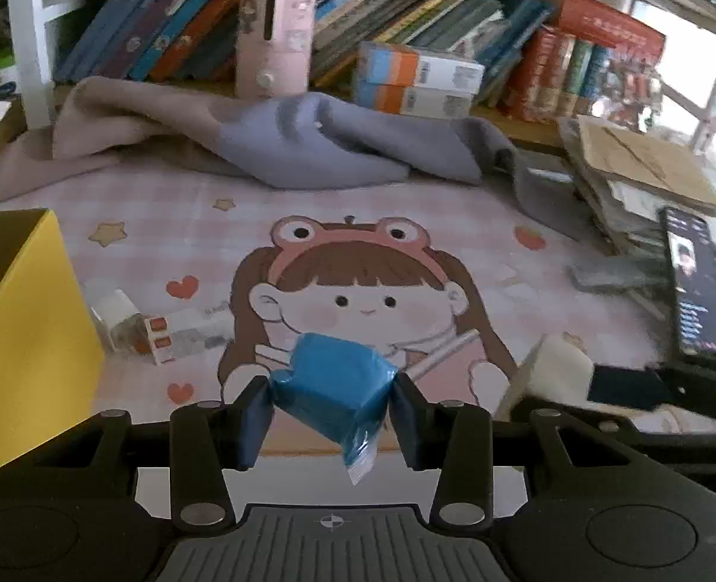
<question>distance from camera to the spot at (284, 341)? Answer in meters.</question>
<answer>0.293 m</answer>
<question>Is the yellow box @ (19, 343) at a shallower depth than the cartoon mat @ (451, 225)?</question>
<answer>Yes</answer>
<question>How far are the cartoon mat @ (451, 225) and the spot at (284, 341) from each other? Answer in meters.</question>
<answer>0.216 m</answer>
